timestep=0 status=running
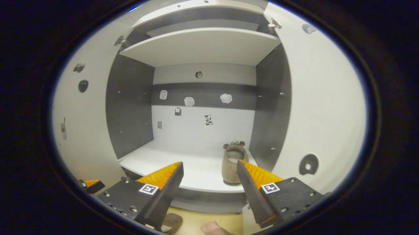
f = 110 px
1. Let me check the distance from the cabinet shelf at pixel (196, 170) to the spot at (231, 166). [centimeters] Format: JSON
{"answer_cm": 13.2}
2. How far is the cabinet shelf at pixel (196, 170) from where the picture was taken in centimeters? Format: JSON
{"answer_cm": 30.1}
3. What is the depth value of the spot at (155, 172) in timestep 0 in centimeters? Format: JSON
{"answer_cm": 10.1}
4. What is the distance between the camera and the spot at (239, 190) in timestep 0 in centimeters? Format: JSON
{"answer_cm": 20.4}
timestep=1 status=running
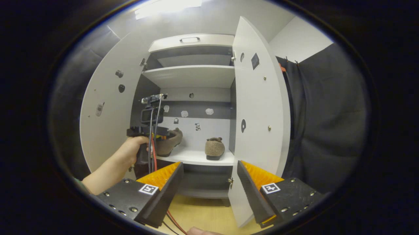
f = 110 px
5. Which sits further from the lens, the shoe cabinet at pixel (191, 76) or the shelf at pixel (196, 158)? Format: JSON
{"answer": "shoe cabinet"}
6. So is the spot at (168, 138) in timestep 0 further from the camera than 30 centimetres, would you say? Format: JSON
{"answer": true}
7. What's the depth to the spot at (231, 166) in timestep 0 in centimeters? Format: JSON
{"answer_cm": 22.9}
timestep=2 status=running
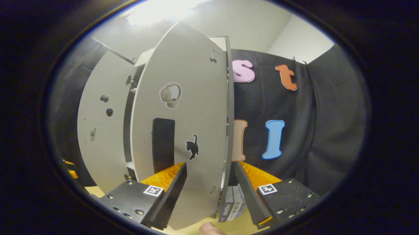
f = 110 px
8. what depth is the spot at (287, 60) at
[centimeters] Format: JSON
{"answer_cm": 61.8}
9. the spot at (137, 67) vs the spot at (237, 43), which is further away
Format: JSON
{"answer": "spot at (237, 43)"}
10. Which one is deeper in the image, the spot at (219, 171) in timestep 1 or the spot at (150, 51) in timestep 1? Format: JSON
{"answer": "spot at (219, 171) in timestep 1"}
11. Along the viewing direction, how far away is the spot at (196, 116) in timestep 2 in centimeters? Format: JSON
{"answer_cm": 22.7}
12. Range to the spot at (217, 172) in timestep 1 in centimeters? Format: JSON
{"answer_cm": 60.0}
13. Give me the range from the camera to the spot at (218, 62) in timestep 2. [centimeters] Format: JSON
{"answer_cm": 30.5}
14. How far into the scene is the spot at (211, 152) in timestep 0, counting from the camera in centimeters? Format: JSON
{"answer_cm": 44.3}
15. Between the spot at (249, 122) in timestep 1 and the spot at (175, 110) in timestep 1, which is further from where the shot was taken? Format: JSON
{"answer": "spot at (175, 110) in timestep 1"}
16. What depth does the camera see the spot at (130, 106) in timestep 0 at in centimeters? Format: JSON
{"answer_cm": 32.4}
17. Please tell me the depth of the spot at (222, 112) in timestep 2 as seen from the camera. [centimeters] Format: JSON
{"answer_cm": 30.9}
